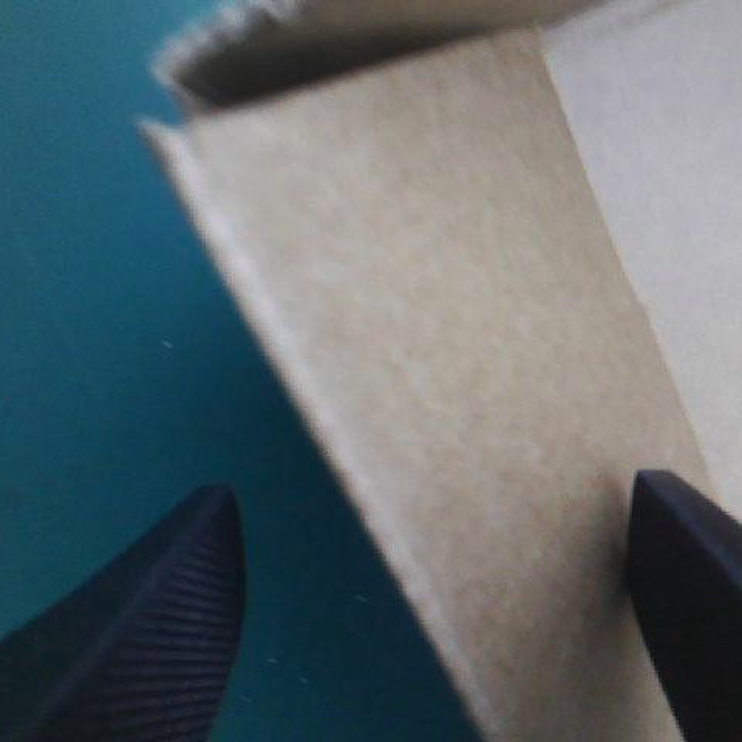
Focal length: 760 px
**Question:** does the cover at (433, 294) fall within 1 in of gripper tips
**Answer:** No

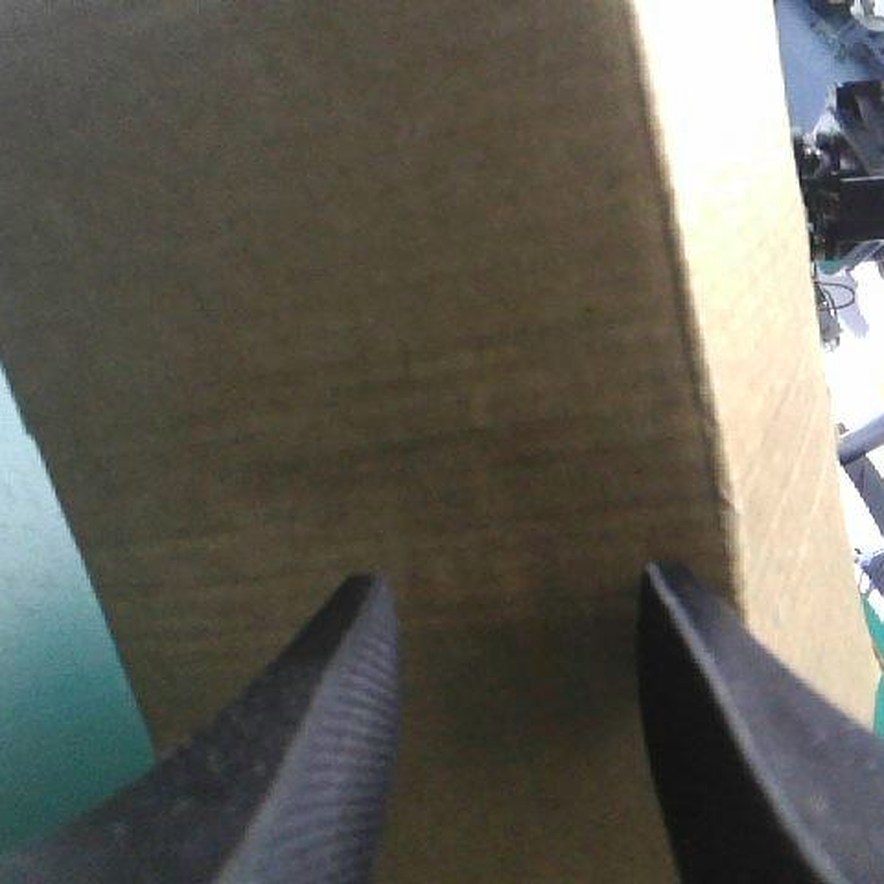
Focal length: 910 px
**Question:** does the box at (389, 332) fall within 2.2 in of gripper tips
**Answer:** Yes

